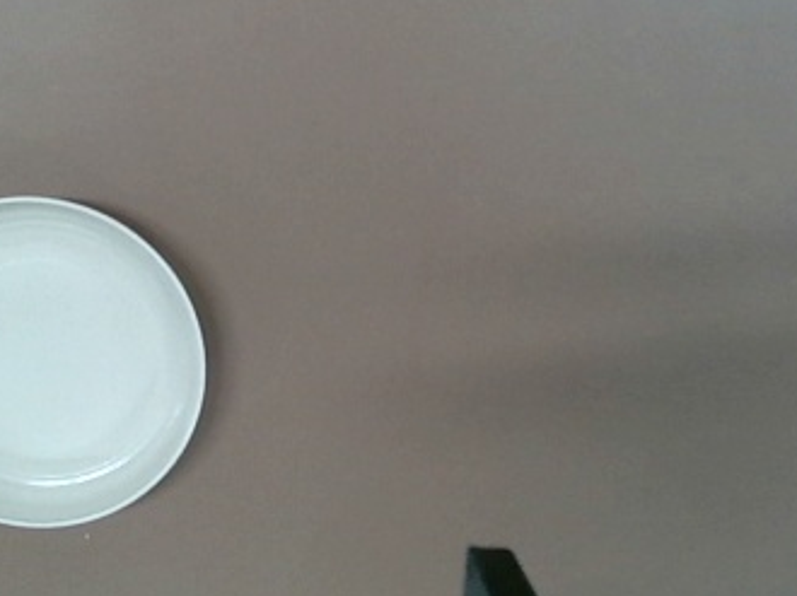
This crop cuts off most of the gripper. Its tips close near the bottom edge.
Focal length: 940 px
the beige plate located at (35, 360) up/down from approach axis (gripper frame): down: 6.5 cm
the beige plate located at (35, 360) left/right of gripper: left
